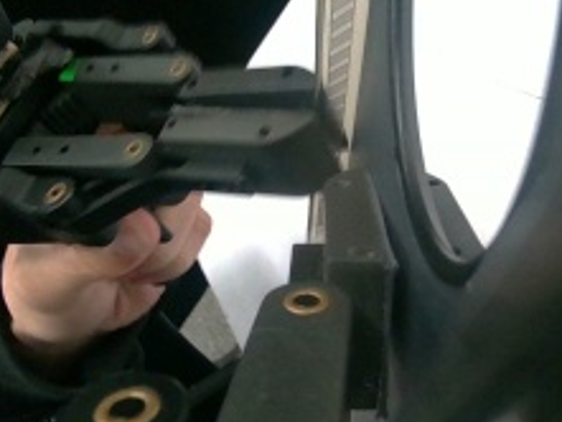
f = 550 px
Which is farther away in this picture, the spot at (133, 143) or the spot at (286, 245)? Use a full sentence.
Between the spot at (133, 143) and the spot at (286, 245), the greater distance from the camera belongs to the spot at (286, 245).

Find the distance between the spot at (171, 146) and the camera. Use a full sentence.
Along the camera's viewing axis, the spot at (171, 146) is 132 mm out.

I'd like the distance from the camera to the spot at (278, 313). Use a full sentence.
The spot at (278, 313) has a depth from the camera of 70 mm.

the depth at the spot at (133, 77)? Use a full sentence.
The distance from the camera to the spot at (133, 77) is 158 mm.

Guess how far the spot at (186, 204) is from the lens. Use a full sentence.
The spot at (186, 204) has a depth from the camera of 214 mm.

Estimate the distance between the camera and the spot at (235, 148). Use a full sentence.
The spot at (235, 148) appears at a camera distance of 130 mm.

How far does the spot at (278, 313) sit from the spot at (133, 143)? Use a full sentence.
The distance from the spot at (133, 143) to the spot at (278, 313) is 83 mm.

